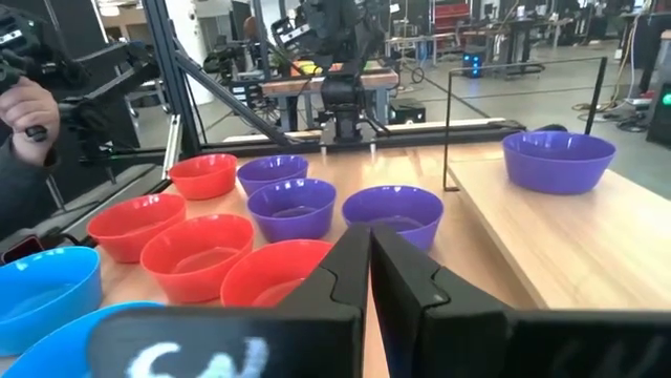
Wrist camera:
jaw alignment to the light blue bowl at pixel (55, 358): Left: 26 centimetres; down: 19 centimetres
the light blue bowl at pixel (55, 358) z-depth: 30 centimetres
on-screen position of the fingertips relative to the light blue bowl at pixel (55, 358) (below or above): Above
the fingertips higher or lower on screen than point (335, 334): Higher
